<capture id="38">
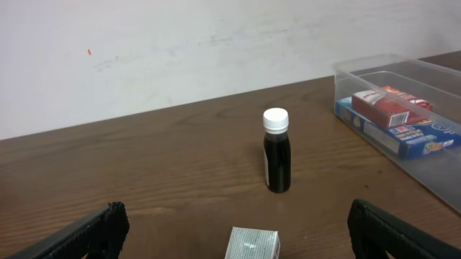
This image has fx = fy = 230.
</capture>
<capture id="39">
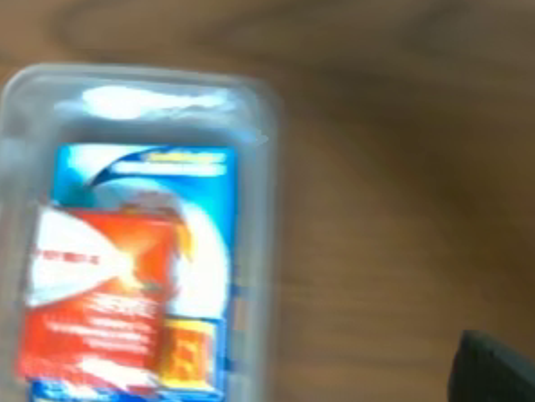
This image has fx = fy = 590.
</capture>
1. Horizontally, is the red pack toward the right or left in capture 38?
right
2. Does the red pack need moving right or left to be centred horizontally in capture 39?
right
